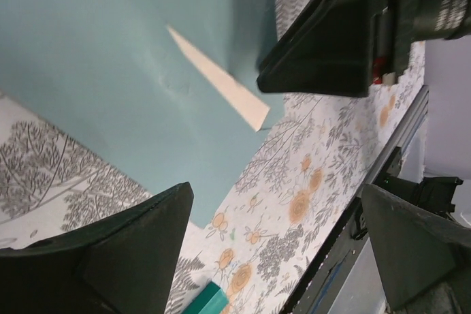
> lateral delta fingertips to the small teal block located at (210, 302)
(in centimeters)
left 5.7
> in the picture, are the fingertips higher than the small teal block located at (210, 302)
yes
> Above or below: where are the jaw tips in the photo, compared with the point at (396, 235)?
above
